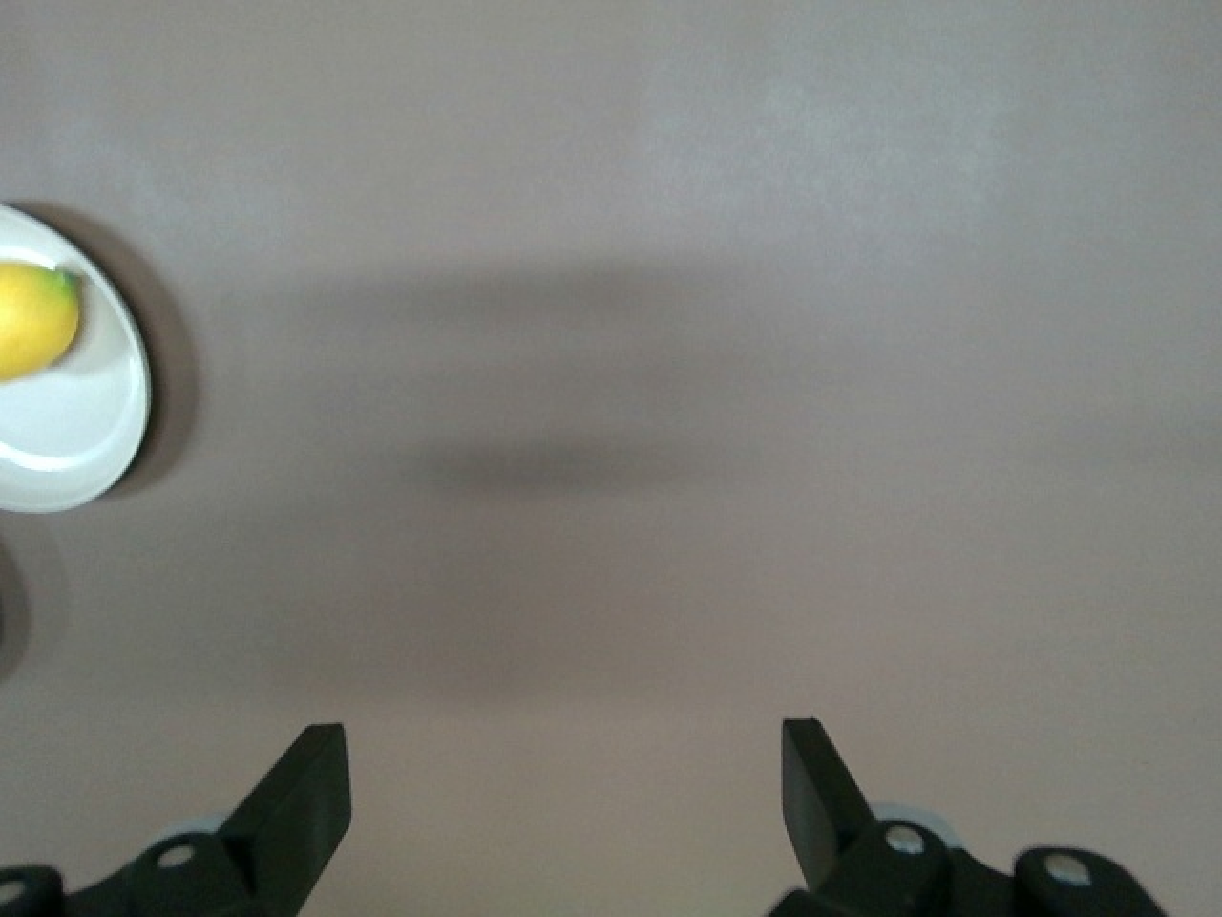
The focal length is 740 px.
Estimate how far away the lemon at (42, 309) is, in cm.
44.0
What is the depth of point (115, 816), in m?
0.607
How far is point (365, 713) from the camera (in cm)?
54.7
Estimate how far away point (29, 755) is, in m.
0.597
